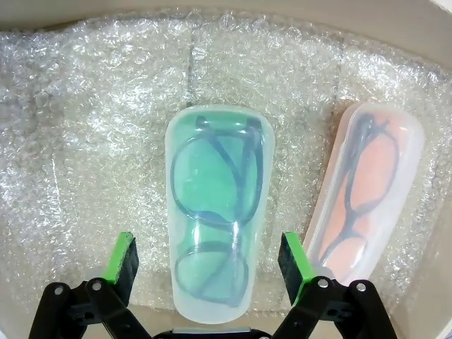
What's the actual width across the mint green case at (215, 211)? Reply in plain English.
The mint green case at (215, 211) has a width of 6.3 cm.
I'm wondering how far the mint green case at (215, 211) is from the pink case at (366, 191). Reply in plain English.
The pink case at (366, 191) and the mint green case at (215, 211) sit about 10.0 cm from each other.
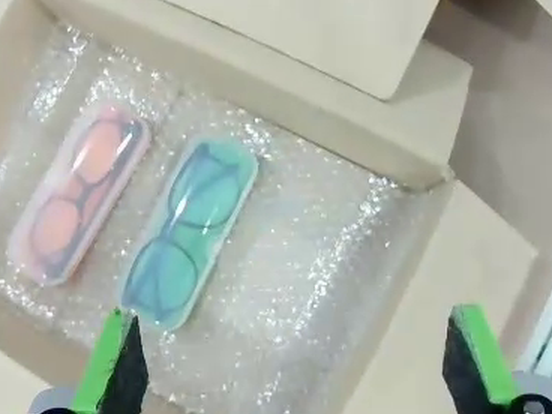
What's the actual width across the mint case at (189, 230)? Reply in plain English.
The mint case at (189, 230) has a width of 5.6 cm.
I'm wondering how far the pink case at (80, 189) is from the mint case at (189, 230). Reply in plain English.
The mint case at (189, 230) and the pink case at (80, 189) sit about 11.6 cm from each other.
